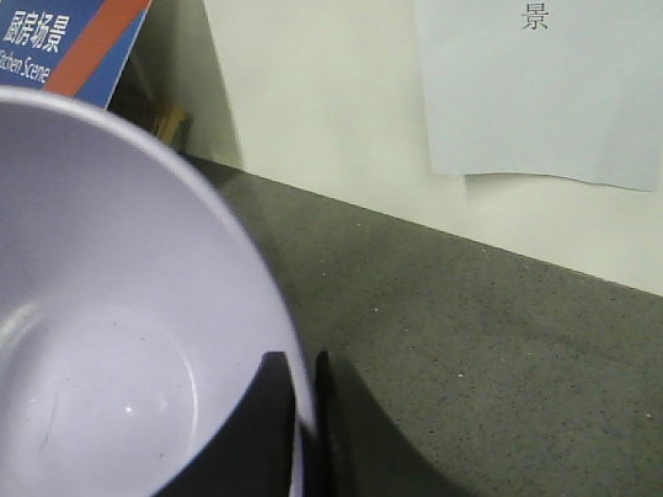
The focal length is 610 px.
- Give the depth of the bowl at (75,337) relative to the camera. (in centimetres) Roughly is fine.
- That's 16 centimetres.
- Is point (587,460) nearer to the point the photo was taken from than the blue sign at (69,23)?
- Yes.
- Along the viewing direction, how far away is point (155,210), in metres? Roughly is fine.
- Approximately 0.14 metres.
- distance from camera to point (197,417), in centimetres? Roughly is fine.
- About 16 centimetres.
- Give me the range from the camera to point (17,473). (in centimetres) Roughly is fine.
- Roughly 15 centimetres from the viewpoint.
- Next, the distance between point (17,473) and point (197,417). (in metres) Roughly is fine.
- About 0.05 metres, straight-line.
